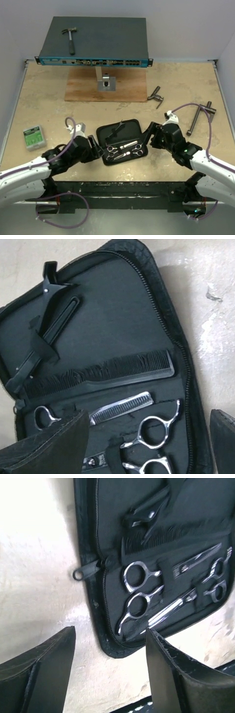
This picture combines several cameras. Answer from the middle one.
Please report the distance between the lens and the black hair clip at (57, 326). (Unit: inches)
10.0
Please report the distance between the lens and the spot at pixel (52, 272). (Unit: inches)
9.1
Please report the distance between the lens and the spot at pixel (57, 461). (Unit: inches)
3.9
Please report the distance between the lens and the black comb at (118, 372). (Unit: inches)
8.9
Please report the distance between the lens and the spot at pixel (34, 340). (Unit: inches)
10.6
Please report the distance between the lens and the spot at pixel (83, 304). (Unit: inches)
9.3
